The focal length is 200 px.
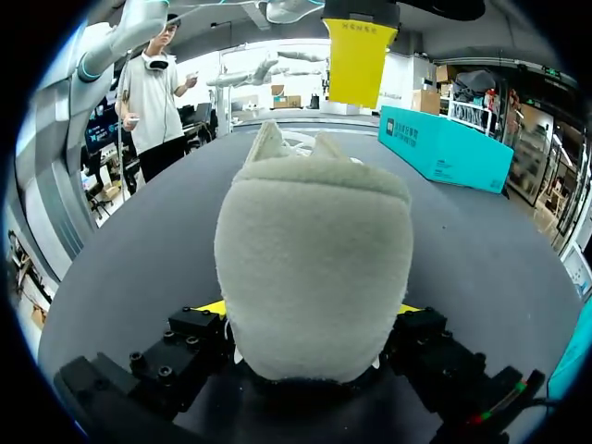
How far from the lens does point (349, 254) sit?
52 millimetres

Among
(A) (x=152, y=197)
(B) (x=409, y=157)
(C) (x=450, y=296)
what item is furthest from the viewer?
(B) (x=409, y=157)

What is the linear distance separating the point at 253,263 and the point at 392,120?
0.607 metres

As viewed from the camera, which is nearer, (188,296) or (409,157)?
(188,296)

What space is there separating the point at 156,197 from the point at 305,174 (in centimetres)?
38.0

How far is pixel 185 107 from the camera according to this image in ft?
9.803

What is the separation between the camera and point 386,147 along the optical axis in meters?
0.546

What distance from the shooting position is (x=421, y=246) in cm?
19.1

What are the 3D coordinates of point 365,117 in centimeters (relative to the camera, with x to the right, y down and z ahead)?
(53.4, -103.4, 156.5)

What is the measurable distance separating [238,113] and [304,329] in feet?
14.876

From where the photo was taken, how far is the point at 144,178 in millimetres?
837

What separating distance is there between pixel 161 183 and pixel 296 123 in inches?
37.05

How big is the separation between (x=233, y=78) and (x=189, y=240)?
1845 mm

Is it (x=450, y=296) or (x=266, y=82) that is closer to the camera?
(x=450, y=296)

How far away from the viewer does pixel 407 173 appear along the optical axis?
369mm

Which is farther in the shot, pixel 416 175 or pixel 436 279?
pixel 416 175

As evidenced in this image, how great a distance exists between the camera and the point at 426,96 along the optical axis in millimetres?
1787

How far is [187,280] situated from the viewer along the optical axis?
0.494 ft

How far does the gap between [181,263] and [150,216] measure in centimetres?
15.3

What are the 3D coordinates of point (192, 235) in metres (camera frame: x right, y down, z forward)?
(-0.138, 0.009, 0.202)

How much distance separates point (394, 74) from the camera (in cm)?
303.7

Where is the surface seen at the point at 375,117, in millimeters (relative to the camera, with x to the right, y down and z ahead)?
(686, -1141, 1704)

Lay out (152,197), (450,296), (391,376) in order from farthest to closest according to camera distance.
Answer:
1. (152,197)
2. (450,296)
3. (391,376)
